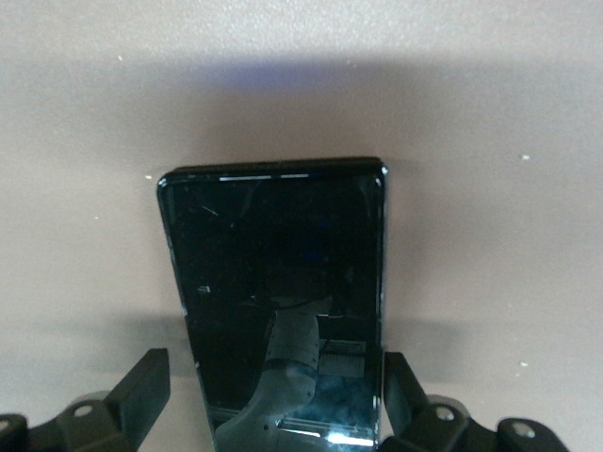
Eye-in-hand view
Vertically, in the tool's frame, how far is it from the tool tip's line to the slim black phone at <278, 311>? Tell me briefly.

Moving 3.5 centimeters up aligns it.

